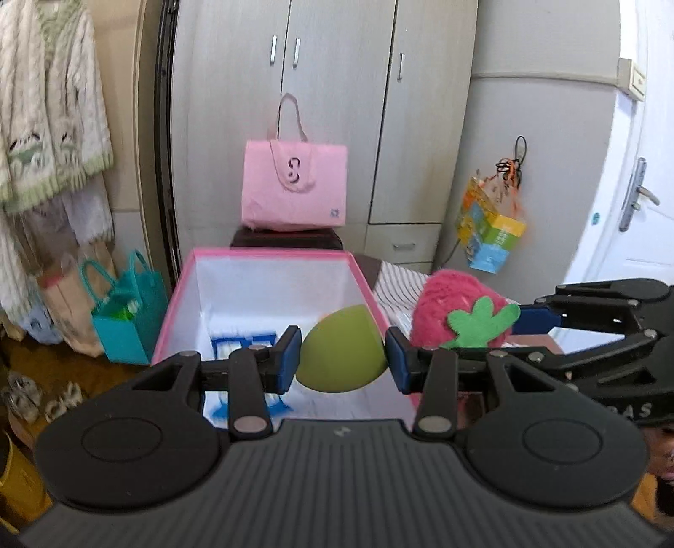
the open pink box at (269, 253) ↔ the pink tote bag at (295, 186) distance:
22in.
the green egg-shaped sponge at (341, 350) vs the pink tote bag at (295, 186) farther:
The pink tote bag.
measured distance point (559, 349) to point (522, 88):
32in.
